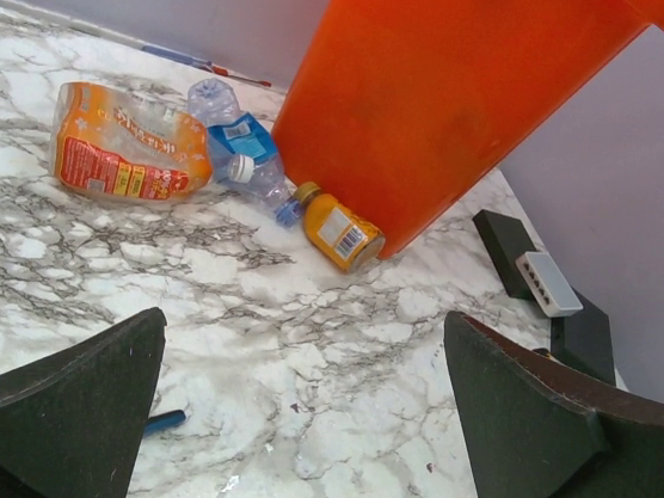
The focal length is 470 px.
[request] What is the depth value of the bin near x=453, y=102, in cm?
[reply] Approximately 46.2 centimeters.
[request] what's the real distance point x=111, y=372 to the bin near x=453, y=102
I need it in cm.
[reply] Approximately 42.7 centimeters.
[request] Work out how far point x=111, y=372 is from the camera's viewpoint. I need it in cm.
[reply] Approximately 11.0 centimeters.
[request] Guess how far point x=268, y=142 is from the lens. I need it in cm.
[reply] Approximately 57.8 centimeters.
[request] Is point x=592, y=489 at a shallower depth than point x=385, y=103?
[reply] Yep.
